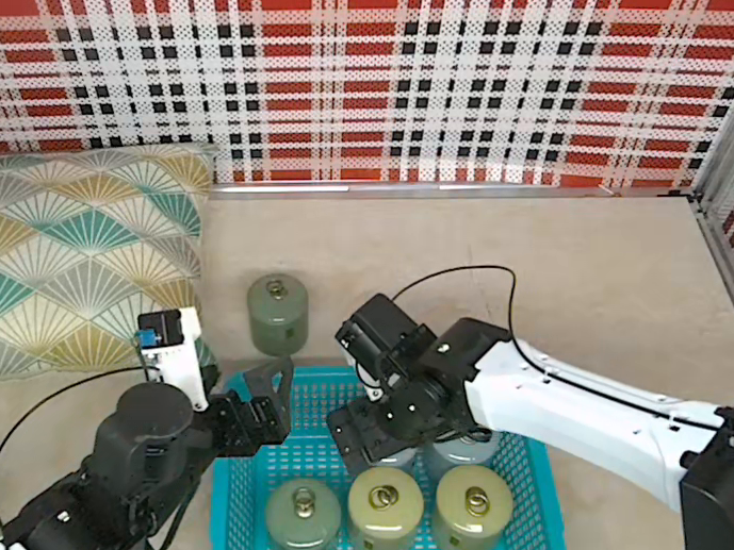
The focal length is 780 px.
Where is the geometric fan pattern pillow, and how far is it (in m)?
(26, 267), 0.934 m
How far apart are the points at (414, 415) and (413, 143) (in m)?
0.683
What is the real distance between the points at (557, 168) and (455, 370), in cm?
75.3
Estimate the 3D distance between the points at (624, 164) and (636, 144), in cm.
3.8
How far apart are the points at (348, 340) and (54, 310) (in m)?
0.384
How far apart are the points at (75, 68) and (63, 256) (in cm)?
32.9
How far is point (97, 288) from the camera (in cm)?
92.4
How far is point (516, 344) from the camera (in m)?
0.617
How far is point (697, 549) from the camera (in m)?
0.488
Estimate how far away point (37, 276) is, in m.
0.929
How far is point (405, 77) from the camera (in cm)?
114.1
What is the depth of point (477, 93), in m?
1.165
